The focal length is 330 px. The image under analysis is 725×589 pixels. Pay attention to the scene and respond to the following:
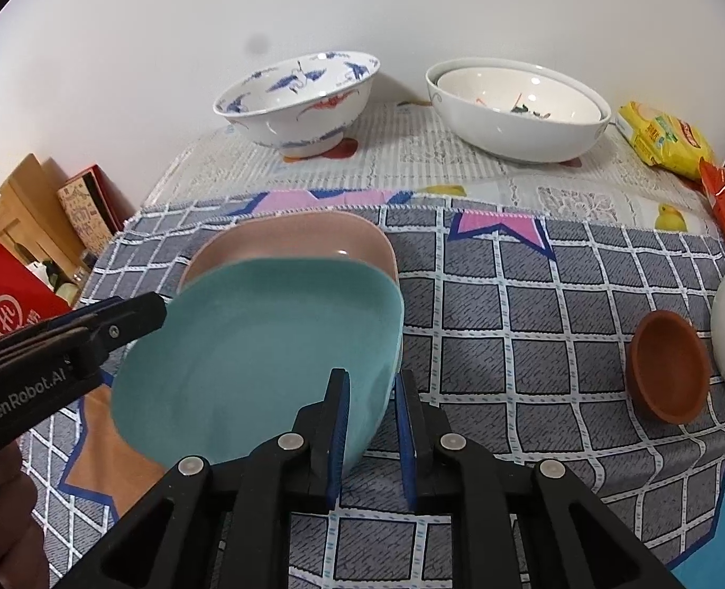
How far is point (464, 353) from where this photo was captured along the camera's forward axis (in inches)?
7.01

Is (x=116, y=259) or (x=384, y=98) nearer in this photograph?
(x=116, y=259)

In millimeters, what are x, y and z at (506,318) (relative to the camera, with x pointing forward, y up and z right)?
(185, -15, 88)

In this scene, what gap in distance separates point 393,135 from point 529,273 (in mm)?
219

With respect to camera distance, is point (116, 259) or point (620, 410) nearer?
point (620, 410)

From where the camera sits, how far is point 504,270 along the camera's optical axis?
20.6 centimetres

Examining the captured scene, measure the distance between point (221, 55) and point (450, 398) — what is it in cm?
49.0

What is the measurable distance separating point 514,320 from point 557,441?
0.259 ft

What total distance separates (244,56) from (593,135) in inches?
16.88

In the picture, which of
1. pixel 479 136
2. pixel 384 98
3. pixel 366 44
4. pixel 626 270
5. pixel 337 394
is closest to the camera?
pixel 337 394

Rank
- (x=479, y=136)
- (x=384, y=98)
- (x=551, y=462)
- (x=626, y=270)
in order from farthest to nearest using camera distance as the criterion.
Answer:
(x=384, y=98) → (x=479, y=136) → (x=626, y=270) → (x=551, y=462)

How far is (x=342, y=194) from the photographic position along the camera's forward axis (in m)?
0.257

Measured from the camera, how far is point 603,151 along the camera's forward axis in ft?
0.920

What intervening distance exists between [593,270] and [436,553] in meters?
0.209

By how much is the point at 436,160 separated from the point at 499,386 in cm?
21.7

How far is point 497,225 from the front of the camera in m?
0.226

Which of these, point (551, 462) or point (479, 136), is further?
point (479, 136)

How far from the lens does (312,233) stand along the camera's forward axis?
8.47 inches

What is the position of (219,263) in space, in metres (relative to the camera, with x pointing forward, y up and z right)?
(0.216, 0.022, -0.102)

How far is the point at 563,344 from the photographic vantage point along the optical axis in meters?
0.170

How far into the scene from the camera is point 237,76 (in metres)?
0.362

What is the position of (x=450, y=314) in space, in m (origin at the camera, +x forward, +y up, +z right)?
(0.194, -0.012, 0.054)

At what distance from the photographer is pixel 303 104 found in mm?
237
